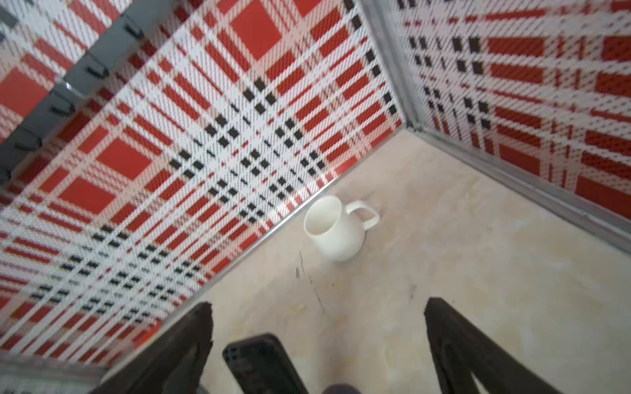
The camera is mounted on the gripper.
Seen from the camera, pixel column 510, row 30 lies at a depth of 257 millimeters.
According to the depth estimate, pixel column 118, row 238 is 537 millimeters from the camera.
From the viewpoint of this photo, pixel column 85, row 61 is 329 millimeters away.
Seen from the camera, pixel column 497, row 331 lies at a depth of 249 millimeters.
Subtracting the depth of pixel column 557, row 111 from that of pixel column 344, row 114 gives 276 millimeters.
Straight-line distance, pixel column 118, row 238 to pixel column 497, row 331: 751 millimeters.
